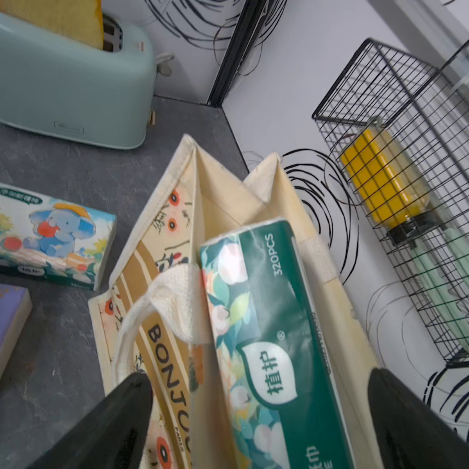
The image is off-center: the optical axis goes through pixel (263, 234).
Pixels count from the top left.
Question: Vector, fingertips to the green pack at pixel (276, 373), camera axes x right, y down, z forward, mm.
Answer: (7, 12, 30)

